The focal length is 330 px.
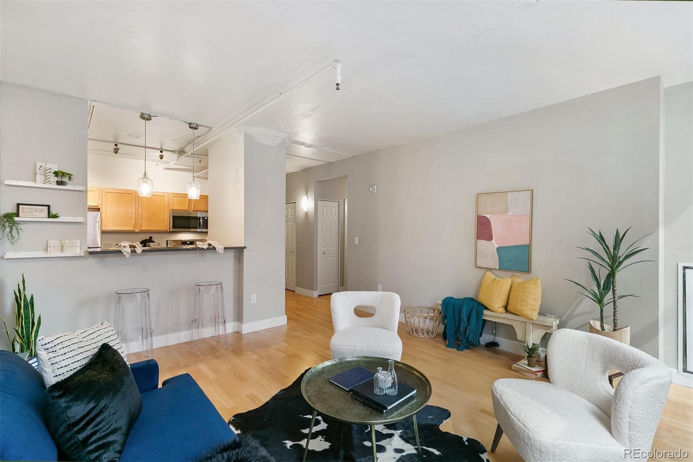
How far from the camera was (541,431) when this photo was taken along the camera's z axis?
1614mm

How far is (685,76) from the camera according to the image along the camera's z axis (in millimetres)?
2875

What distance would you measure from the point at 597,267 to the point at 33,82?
18.2 feet

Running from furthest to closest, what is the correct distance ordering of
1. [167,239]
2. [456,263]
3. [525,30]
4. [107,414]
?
1. [167,239]
2. [456,263]
3. [525,30]
4. [107,414]

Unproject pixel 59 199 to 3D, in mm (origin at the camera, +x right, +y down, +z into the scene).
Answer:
(-2807, -312, 3250)

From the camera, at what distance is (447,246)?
4.47 m

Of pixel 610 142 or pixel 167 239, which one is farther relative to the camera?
pixel 167 239

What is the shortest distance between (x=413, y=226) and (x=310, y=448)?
340 centimetres

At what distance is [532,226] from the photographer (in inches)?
145

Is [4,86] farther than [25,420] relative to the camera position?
Yes

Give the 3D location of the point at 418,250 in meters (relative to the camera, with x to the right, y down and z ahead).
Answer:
(1.05, 0.28, 4.84)

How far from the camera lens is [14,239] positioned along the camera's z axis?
303 centimetres

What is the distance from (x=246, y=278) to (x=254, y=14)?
127 inches

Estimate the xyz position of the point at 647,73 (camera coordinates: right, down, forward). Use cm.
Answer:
(258, -134, 284)

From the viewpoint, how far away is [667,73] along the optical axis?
2.84 m

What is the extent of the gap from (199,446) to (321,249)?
5527 mm

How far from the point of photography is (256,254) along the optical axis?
182 inches

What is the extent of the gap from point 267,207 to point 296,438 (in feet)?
10.4

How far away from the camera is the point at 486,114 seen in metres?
3.83

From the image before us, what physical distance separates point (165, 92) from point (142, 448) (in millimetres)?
3064

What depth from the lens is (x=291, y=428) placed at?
2281mm

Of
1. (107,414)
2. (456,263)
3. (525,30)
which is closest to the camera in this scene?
(107,414)

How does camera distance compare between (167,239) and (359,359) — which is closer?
(359,359)
